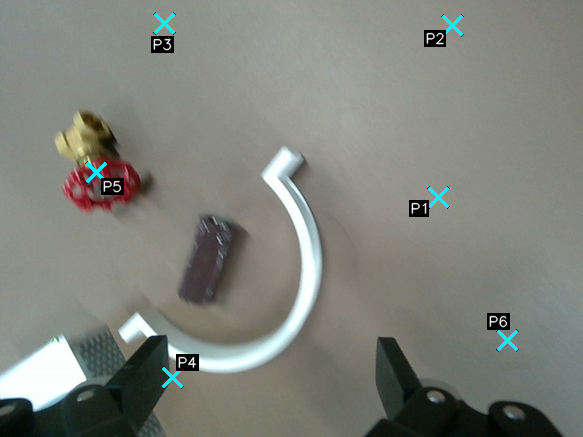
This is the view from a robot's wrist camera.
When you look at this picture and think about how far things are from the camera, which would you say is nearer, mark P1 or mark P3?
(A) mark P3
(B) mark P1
B

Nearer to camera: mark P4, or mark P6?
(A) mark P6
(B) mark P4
A

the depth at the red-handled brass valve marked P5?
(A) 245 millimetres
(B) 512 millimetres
A

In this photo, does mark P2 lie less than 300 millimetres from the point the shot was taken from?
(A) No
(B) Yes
B

